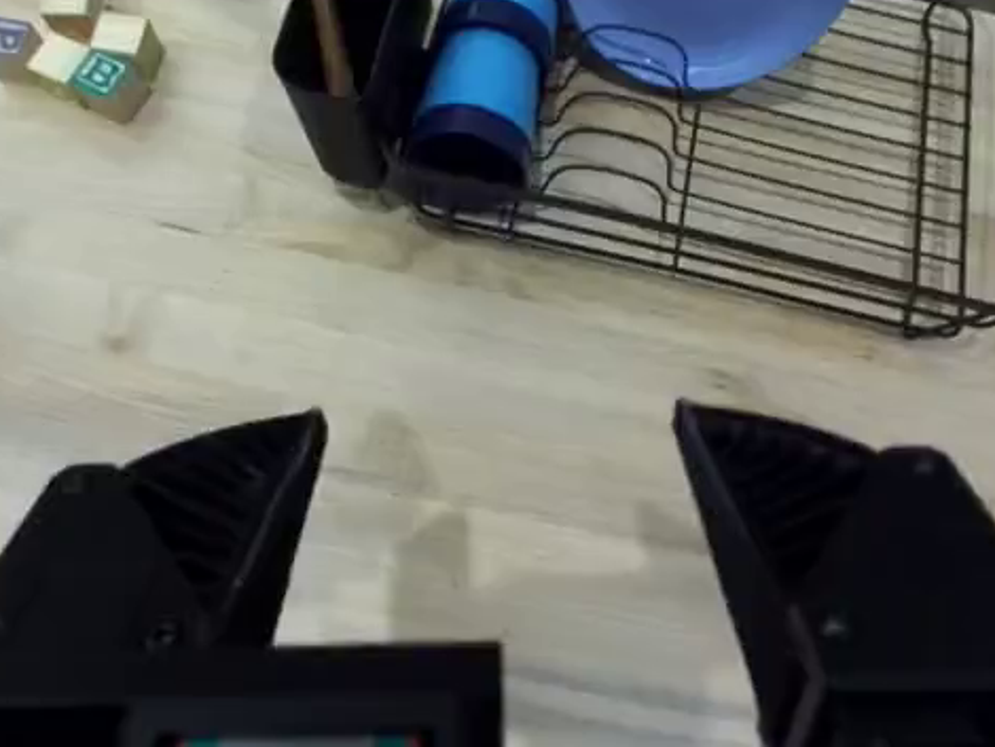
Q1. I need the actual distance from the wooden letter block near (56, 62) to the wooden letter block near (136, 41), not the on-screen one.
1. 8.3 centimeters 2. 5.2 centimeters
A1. 2

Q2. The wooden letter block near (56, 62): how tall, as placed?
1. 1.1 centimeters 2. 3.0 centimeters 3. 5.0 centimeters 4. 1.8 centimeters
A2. 2

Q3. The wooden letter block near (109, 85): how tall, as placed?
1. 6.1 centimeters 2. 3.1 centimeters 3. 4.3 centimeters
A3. 2

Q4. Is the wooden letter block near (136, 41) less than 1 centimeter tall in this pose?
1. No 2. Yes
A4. 1

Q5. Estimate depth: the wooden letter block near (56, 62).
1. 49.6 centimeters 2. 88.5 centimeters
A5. 1

